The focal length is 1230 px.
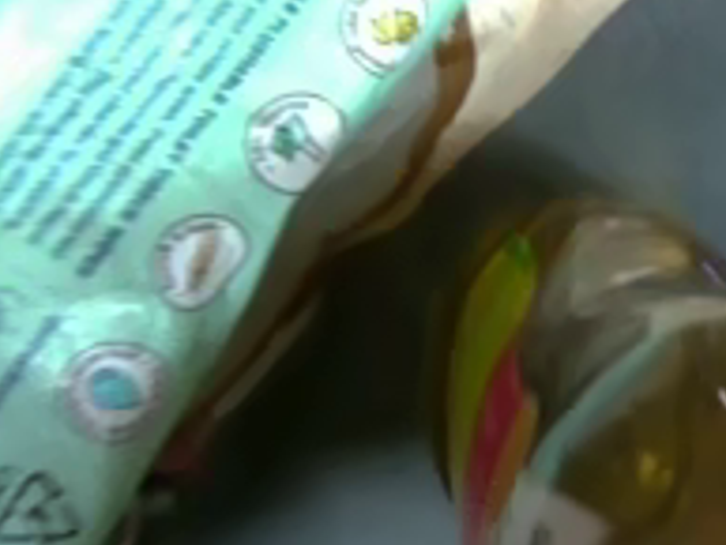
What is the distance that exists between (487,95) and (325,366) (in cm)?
5.3

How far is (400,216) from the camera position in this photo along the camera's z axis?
0.677 feet

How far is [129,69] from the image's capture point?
15.8cm

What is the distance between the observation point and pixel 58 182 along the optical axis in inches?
6.28

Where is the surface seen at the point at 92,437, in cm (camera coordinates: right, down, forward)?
(-3.2, 2.0, 16.5)

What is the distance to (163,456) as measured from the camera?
0.594ft

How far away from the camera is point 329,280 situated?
21.0cm

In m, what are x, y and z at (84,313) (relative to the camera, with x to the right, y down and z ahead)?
(-0.032, 0.005, 0.162)

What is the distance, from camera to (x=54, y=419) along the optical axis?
164 millimetres

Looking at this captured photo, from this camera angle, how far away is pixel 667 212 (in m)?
0.207

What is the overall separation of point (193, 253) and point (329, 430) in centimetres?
6.3

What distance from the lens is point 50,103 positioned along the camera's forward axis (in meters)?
0.158

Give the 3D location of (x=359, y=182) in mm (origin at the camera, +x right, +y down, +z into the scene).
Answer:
(0, -13, 187)

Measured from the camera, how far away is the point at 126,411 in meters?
0.165

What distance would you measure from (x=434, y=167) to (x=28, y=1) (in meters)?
0.071
